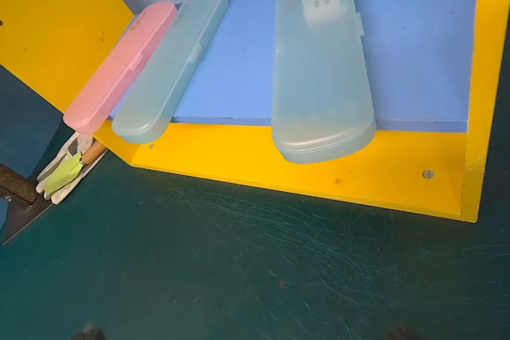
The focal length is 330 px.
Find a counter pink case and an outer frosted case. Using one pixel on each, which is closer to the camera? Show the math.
Counter pink case: at (110, 82), depth ≈ 42.8 cm
Outer frosted case: at (322, 102), depth ≈ 24.7 cm
Compare the depths: 24.7 < 42.8
Closer to the camera: outer frosted case
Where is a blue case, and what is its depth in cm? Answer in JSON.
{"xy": [155, 94], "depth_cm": 36.1}
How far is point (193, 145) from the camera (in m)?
0.53
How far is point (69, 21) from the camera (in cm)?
47.1
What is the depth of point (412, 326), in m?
0.28
